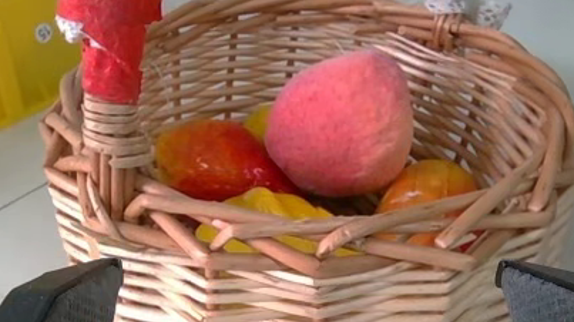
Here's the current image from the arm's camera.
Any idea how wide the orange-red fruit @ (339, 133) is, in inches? 2.4
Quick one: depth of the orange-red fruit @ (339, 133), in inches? 8.9
